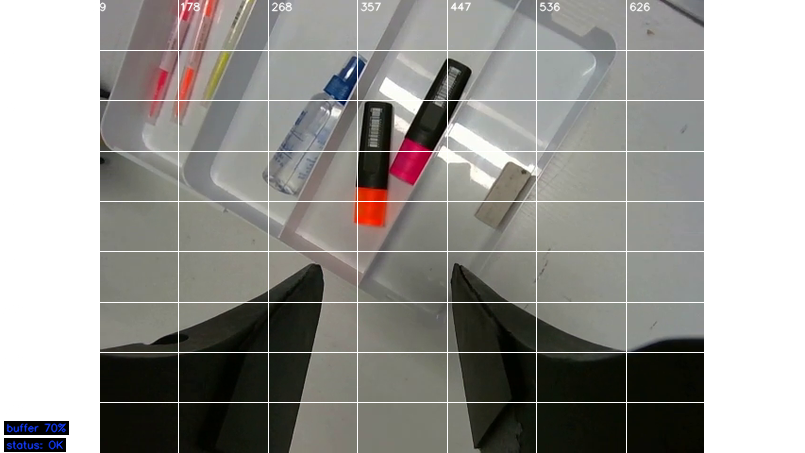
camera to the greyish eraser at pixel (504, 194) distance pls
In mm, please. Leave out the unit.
308

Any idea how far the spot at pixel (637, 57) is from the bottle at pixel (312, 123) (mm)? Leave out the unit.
265

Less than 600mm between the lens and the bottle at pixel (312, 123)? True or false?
true

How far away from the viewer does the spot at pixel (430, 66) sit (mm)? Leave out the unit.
309

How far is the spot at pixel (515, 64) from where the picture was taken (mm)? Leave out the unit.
300

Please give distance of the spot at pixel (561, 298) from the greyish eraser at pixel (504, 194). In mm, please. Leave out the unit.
108

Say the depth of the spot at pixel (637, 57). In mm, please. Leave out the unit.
289

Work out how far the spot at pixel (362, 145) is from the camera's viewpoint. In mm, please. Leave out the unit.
316

